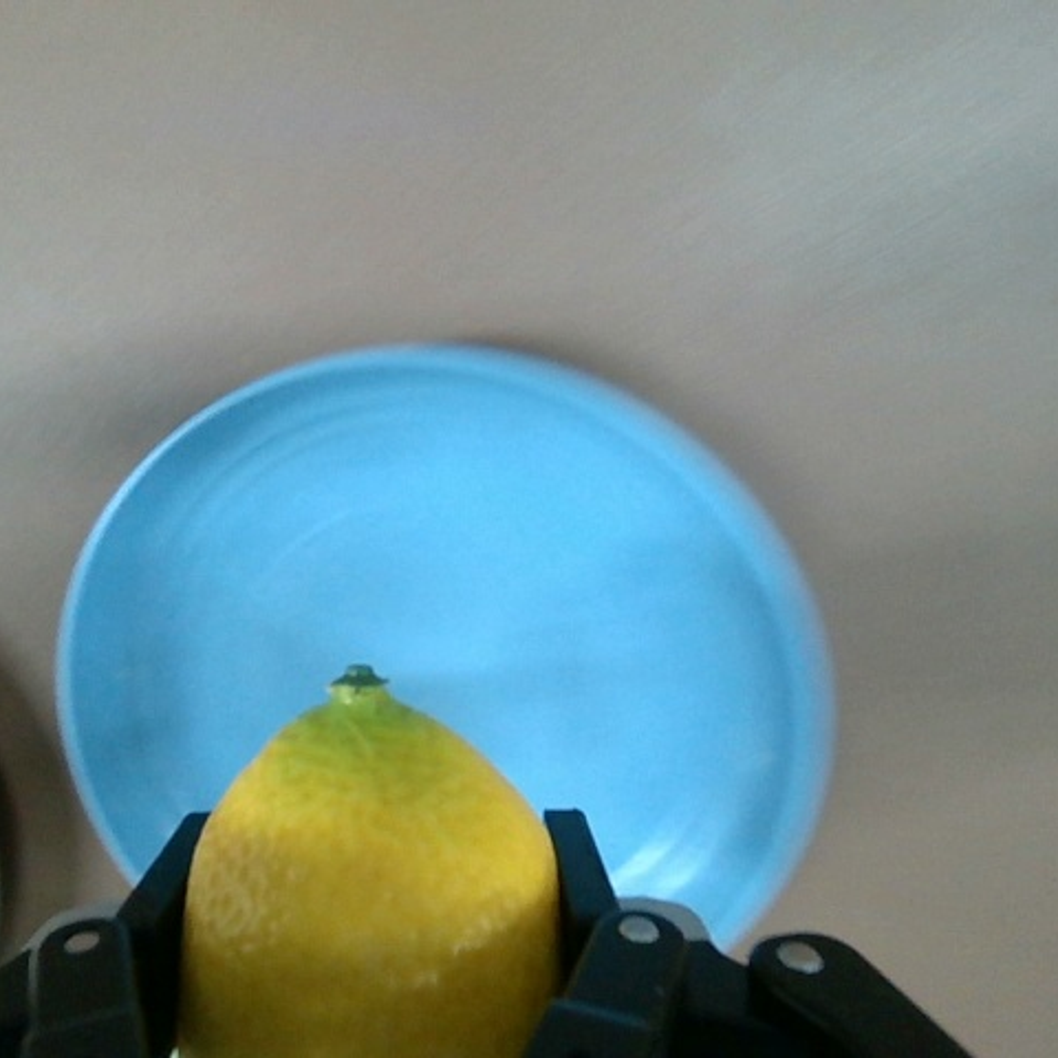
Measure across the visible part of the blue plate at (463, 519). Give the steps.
Actual size ≈ 20.3 cm
Edge pixels: (71, 587), (827, 671)
Apparent size = √((827 − 71)² + (671 − 587)²) = 761 px
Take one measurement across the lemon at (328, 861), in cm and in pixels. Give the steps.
Actual size ≈ 5.1 cm
Edge pixels: (195, 861), (554, 861)
Apparent size = 554 − 195 = 359 px
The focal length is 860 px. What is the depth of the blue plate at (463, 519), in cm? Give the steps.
Distance from the camera = focal length × actual size / apparent size = 860 × 20.3 / 761 = 22.9 cm
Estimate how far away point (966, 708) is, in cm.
22.9
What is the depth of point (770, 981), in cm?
10.1
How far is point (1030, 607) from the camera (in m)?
0.219
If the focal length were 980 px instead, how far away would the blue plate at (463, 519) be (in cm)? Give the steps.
Distance from the camera = focal length × actual size / apparent size = 980 × 20.3 / 761 = 26.1 cm
